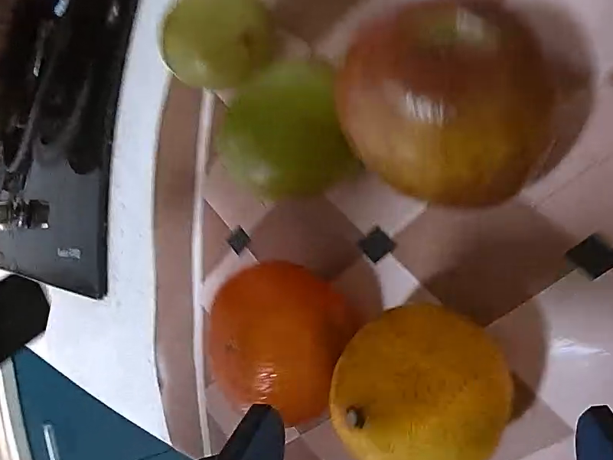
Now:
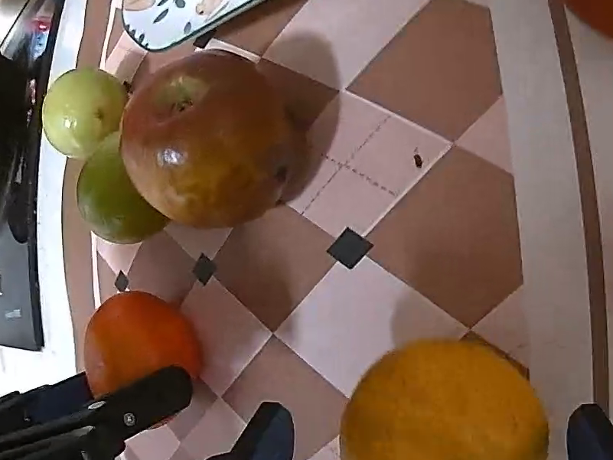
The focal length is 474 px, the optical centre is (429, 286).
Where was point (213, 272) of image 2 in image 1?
[391, 250]
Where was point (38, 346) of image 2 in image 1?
[100, 293]
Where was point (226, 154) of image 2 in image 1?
[511, 128]
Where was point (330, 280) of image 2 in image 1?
[563, 286]
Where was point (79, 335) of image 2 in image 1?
[163, 292]
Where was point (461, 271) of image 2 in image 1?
out of view
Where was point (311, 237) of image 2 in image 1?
[543, 235]
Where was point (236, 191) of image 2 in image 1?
[504, 174]
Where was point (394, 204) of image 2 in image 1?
out of view
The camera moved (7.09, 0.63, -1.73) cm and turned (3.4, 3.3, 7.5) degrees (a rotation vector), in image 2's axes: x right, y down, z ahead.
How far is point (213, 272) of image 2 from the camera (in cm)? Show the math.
Match in image 1: (391, 250)
Lens distortion: too large to triangulate
Depth by eye ≈ 19.6 cm
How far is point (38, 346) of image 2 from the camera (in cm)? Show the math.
Match in image 1: (100, 293)
Lens distortion: too large to triangulate
Depth by eye ≈ 30.3 cm
